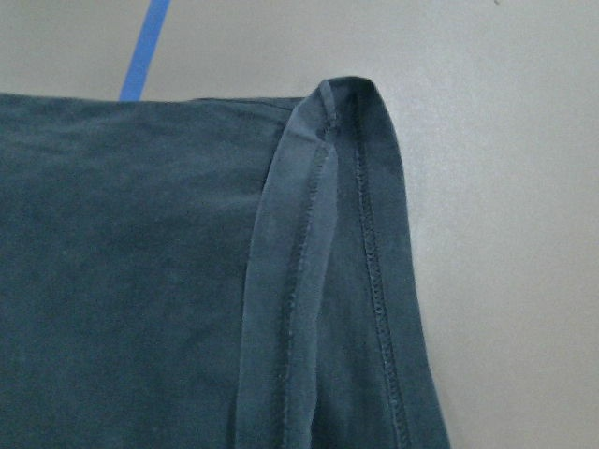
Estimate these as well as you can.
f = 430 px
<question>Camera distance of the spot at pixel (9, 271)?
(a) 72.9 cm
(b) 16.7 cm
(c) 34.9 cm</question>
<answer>b</answer>
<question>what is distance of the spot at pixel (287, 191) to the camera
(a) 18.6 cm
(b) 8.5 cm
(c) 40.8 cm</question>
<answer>a</answer>
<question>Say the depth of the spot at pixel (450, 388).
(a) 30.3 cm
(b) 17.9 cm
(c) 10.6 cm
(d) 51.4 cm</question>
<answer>b</answer>
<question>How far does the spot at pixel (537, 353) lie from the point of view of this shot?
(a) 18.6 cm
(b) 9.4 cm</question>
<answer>a</answer>
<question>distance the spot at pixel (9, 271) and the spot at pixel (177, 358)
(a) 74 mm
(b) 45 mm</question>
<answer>a</answer>
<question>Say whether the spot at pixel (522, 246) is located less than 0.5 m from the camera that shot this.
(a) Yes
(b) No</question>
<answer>a</answer>
